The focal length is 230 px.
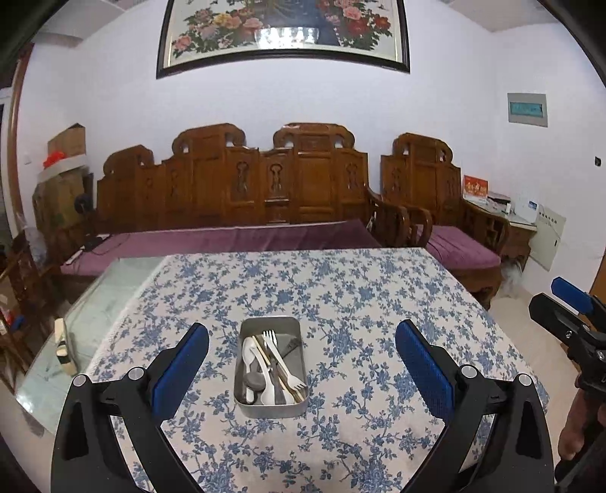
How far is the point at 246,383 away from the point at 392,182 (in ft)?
4.91

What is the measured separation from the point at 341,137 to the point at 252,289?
1.18m

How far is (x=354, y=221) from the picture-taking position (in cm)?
147.2

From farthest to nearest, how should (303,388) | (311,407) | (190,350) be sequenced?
1. (303,388)
2. (311,407)
3. (190,350)

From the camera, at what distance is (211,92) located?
117.6 cm

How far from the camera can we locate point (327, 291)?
2.151 ft

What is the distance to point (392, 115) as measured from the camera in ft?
4.26

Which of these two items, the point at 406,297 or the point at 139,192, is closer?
the point at 406,297

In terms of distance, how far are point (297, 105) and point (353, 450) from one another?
1.63 metres

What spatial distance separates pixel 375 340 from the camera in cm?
48.7

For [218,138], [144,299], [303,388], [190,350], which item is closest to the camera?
[190,350]

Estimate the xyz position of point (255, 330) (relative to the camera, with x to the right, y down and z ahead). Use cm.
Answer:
(-10.3, 15.8, 48.9)

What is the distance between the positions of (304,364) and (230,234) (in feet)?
3.36

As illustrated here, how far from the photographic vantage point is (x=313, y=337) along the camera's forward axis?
502 mm

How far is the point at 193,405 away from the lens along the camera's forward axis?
0.33 metres

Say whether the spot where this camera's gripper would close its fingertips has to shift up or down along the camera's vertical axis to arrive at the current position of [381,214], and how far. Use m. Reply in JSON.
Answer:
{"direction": "up", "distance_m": 0.275}

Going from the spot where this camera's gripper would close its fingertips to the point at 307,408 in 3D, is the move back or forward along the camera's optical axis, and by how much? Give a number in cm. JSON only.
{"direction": "forward", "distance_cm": 21.5}

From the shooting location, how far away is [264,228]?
136.5cm

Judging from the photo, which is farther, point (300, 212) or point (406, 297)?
point (300, 212)

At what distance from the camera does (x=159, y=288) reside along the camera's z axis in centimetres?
64.0

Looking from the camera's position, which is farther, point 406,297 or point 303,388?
point 406,297

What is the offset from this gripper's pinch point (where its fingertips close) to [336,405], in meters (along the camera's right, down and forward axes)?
(0.060, 0.224, 0.218)

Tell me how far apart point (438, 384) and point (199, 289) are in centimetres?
68.4

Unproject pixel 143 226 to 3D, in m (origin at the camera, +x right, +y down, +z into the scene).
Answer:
(-1.160, -0.227, 1.404)

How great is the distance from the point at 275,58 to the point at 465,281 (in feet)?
5.87

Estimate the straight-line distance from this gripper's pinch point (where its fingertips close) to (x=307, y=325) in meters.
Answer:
0.42

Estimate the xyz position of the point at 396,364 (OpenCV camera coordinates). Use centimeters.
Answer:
(19.4, 22.1, 42.1)
